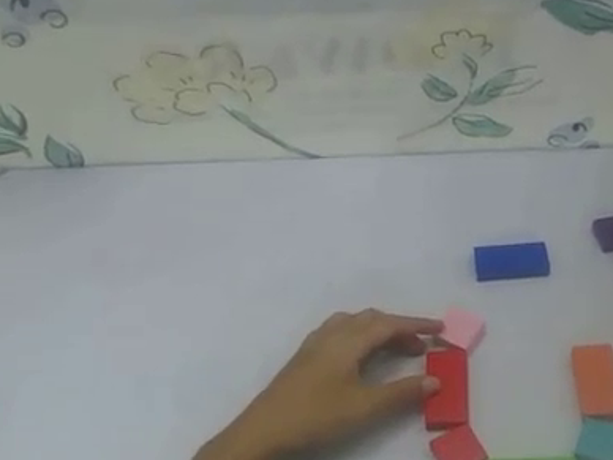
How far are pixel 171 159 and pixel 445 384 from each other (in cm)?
36.1

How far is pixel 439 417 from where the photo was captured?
1.757 feet

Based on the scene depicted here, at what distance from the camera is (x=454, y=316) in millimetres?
589

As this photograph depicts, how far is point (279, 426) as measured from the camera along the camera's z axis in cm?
49.0

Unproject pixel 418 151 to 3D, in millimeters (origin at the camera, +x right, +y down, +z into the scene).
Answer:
(104, -82, 720)

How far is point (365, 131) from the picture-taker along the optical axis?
0.71 meters

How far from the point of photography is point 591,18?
0.58 m

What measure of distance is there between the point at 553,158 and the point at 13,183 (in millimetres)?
494

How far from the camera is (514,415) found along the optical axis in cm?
52.4

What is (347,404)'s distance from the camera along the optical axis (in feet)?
1.66

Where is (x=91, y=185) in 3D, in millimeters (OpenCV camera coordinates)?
(-188, -46, 759)

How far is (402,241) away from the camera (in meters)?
0.65

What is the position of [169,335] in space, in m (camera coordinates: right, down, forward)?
(-0.101, 0.089, 0.640)

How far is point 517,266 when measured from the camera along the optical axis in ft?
1.99
